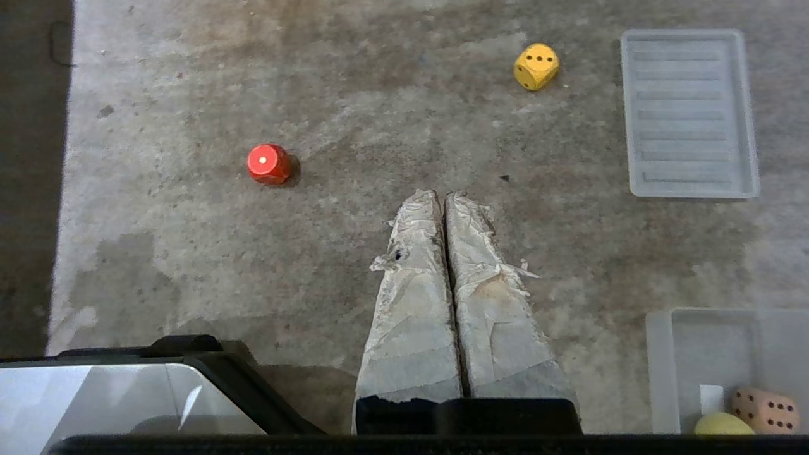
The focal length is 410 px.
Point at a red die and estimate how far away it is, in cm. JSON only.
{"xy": [268, 163], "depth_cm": 61.2}
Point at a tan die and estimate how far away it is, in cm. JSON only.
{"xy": [766, 410], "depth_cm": 52.0}
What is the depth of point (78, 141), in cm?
69.4
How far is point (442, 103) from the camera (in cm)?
66.2
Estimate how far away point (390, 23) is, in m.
0.689
